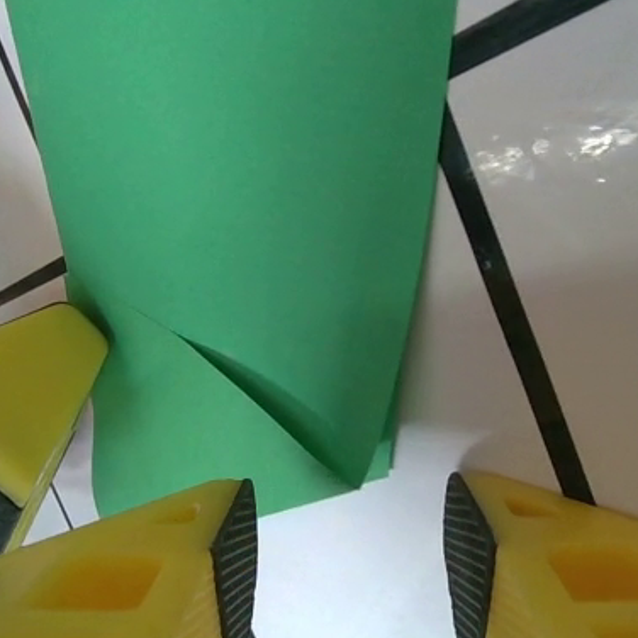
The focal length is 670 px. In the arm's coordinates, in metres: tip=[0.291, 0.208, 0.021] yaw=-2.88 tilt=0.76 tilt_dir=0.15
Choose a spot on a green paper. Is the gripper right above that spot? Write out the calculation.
Green paper: at (233, 17)
Spot straight below the gripper: (400, 472)
Offset right in the image ≈ -0.027 m
Offset up in the image ≈ 0.064 m
Image right, in the arm's axes = (cos(yaw), sin(yaw)) = (cos(-2.88), sin(-2.88)) = (-0.966, -0.259)
Image up, in the arm's axes = (-sin(yaw), cos(yaw)) = (0.259, -0.966)
Move = offset right · image right + offset up · image up = -0.027 · (-0.966, -0.259) + 0.064 · (0.259, -0.966) = (0.043, -0.055) m
New position = tip + move = (0.291, 0.208) + (0.043, -0.055) = (0.334, 0.153) m
Length of the move = √(0.043² + (-0.055)²) = 0.070 m
Lined up (within 0.02 m)? 0.070 ≥ 0.02, so no
